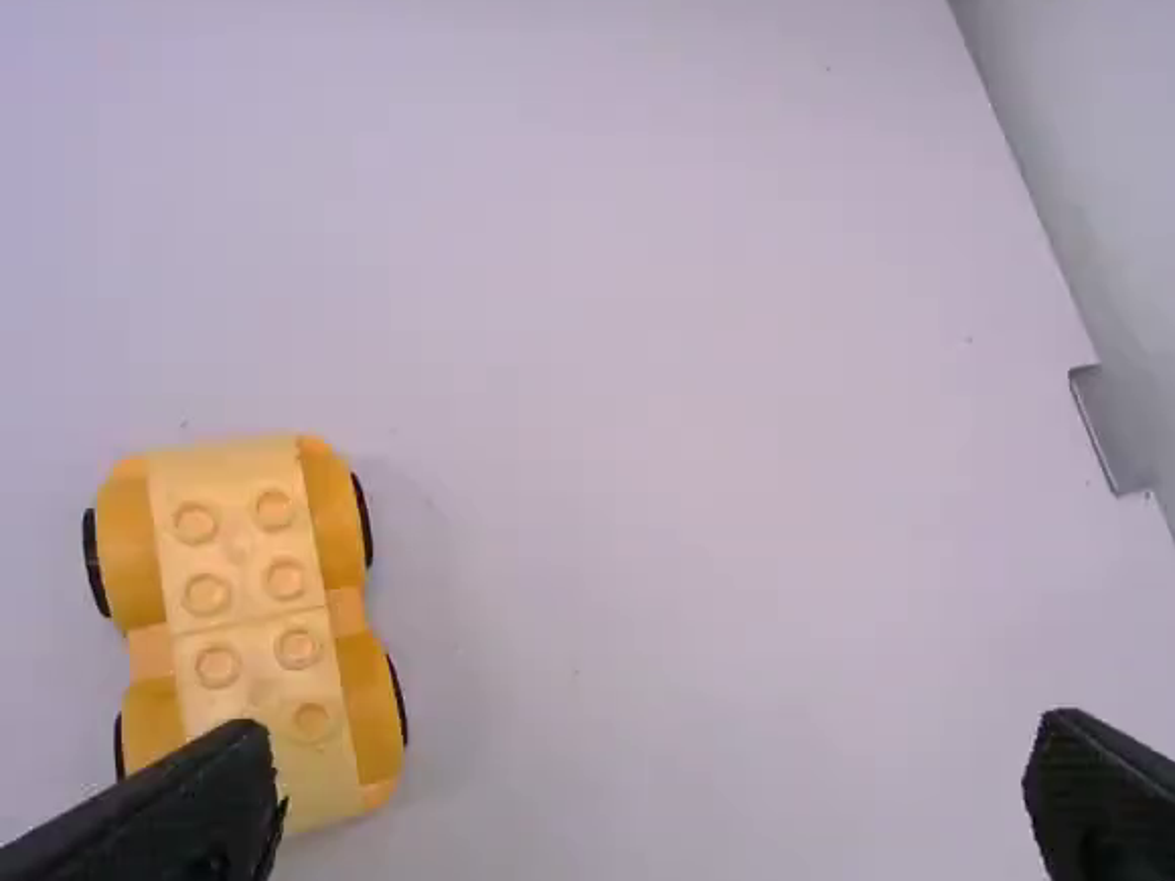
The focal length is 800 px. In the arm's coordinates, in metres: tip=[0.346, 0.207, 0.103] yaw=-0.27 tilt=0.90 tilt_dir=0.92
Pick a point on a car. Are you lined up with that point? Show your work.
Car: at (227, 551)
Where the gripper would land if lowered straight down: (439, 765)
Error right in the image ≈ -0.058 m
Error up in the image ≈ 0.043 m
Image right, in the arm's axes = (cos(yaw), sin(yaw)) = (cos(-0.27), sin(-0.27)) = (0.964, -0.267)
Image up, in the arm's axes = (-sin(yaw), cos(yaw)) = (0.267, 0.964)
Move = error right · image right + error up · image up = -0.058 · (0.964, -0.267) + 0.043 · (0.267, 0.964) = (-0.044, 0.057) m
Goal = tip + move = (0.346, 0.207) + (-0.044, 0.057) = (0.302, 0.264) m
Distance to move = √((-0.044)² + 0.057²) = 0.072 m
Lined up (within 0.02 m)? 0.072 ≥ 0.02, so no
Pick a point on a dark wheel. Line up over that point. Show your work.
Dark wheel: at (88, 519)
Where the gripper would land if lowered straight down: (439, 765)
Error right in the image ≈ -0.088 m
Error up in the image ≈ 0.052 m
Image right, in the arm's axes = (cos(yaw), sin(yaw)) = (cos(-0.27), sin(-0.27)) = (0.964, -0.267)
Image up, in the arm's axes = (-sin(yaw), cos(yaw)) = (0.267, 0.964)
Move = error right · image right + error up · image up = -0.088 · (0.964, -0.267) + 0.052 · (0.267, 0.964) = (-0.071, 0.074) m
Goal = tip + move = (0.346, 0.207) + (-0.071, 0.074) = (0.275, 0.281) m
Distance to move = √((-0.071)² + 0.074²) = 0.103 m
Lined up before moving (within 0.02 m)? 0.103 ≥ 0.02, so no
